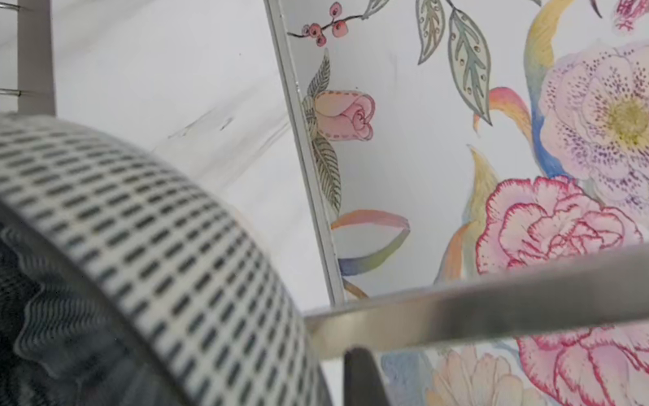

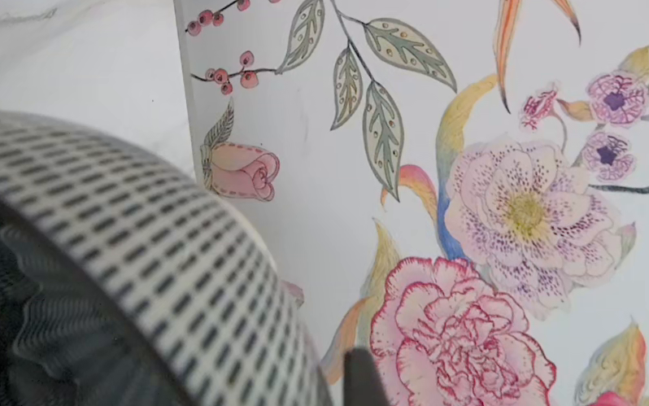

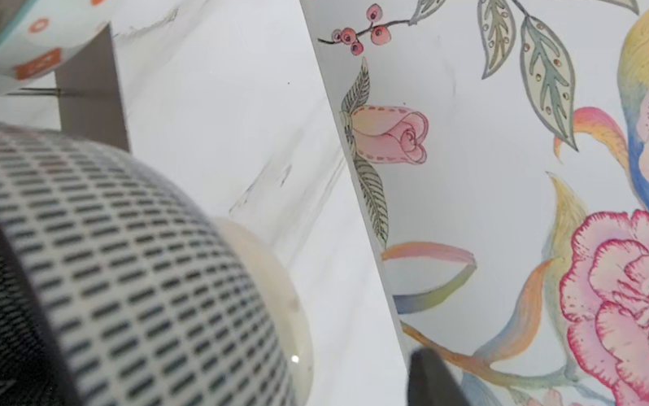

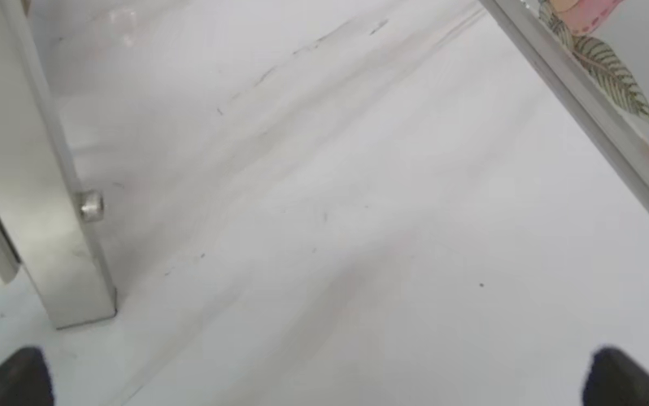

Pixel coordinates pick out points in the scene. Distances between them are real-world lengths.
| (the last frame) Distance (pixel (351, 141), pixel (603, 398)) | 6.5 inches |
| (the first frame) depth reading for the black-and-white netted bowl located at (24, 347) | 5.1 inches |
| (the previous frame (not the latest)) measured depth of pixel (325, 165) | 14.3 inches |
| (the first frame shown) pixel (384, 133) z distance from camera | 19.5 inches |
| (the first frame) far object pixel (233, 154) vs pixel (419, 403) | Pixel (419, 403) |
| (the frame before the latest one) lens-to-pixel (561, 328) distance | 16.4 inches |
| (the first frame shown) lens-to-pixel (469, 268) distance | 18.1 inches |
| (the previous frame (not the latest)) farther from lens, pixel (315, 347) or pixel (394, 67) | Pixel (394, 67) |
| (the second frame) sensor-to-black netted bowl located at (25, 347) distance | 5.1 inches |
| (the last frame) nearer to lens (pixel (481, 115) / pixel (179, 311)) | Pixel (179, 311) |
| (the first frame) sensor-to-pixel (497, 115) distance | 16.9 inches |
